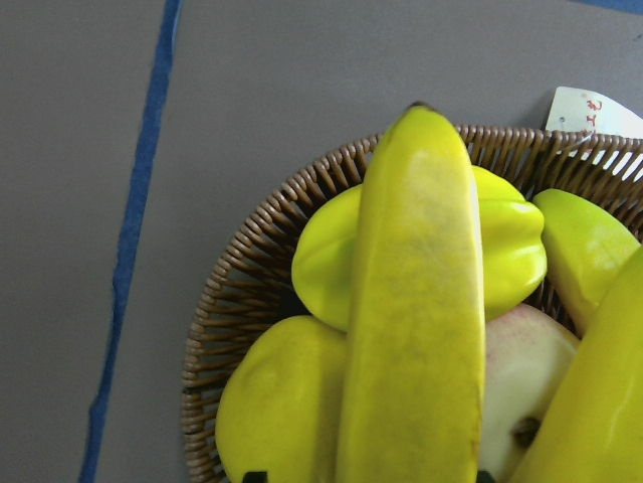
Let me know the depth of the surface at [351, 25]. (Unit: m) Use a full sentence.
The distance between the lens and the surface at [351, 25] is 0.240 m.

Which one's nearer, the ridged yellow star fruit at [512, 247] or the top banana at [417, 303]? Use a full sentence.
Checking the ridged yellow star fruit at [512, 247] against the top banana at [417, 303], the one with less depth is the top banana.

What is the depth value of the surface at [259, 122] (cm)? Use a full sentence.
The estimated depth of the surface at [259, 122] from the camera is 23.8 cm.

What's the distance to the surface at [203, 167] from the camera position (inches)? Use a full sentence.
The camera is separated from the surface at [203, 167] by 9.3 in.

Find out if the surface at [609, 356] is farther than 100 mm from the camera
Yes.

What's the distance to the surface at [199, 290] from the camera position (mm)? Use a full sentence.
The surface at [199, 290] has a depth from the camera of 235 mm.

